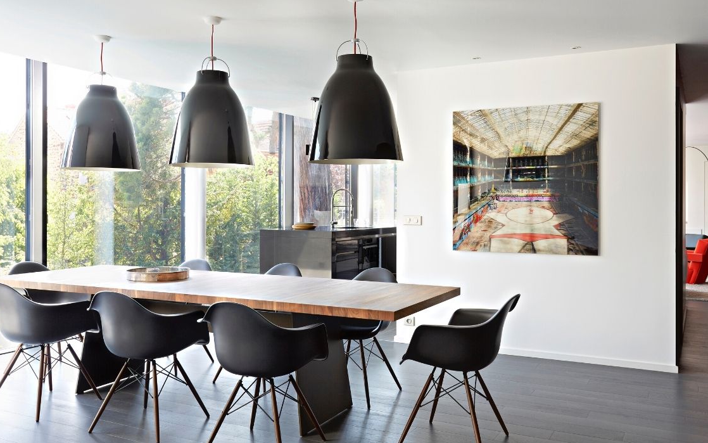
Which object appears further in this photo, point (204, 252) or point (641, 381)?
point (204, 252)

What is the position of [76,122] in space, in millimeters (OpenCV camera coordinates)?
(-1927, -687, 4410)

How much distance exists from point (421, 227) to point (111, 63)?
299 cm

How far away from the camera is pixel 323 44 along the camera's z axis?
4714 millimetres

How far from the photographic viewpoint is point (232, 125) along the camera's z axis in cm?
377

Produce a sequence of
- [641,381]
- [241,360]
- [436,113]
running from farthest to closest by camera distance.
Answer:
1. [436,113]
2. [641,381]
3. [241,360]

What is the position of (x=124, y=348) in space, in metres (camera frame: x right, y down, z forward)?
(-1.24, 0.69, 3.43)

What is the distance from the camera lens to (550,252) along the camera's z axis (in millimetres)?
5108

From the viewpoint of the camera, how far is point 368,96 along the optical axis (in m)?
3.13

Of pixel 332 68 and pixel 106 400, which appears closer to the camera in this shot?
pixel 106 400

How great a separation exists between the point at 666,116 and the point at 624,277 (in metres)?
1.27

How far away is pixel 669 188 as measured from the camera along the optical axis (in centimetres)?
469

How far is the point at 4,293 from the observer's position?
12.3 ft

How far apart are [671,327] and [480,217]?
1.70 m

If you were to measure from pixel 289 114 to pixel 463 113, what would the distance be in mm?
3359

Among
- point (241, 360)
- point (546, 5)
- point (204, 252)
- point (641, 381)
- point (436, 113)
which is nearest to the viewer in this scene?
point (241, 360)

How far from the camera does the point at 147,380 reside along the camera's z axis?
3.86 metres

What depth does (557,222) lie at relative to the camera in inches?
200

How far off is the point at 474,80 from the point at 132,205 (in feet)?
11.5

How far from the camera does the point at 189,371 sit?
475cm

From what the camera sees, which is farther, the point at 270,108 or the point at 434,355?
the point at 270,108

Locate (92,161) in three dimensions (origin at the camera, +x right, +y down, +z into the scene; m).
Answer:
(-1.80, -0.41, 4.36)

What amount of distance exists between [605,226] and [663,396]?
4.59 ft
